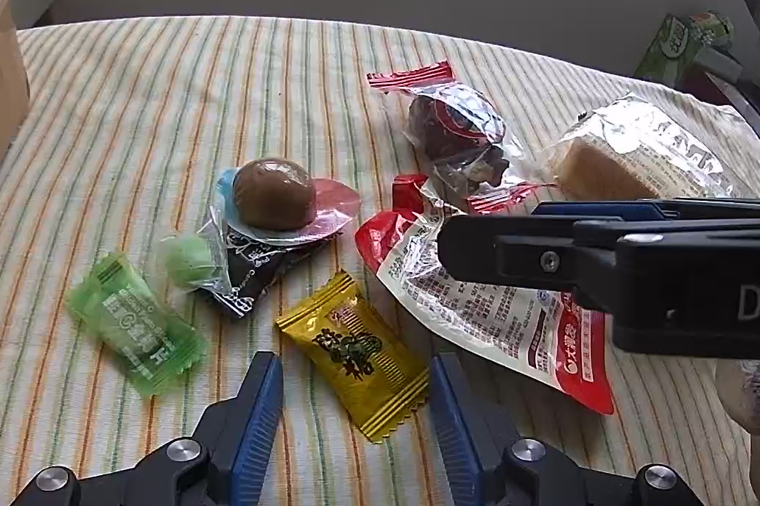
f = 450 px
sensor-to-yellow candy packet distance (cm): 12.2
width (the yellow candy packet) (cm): 2.3
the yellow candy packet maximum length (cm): 4.6
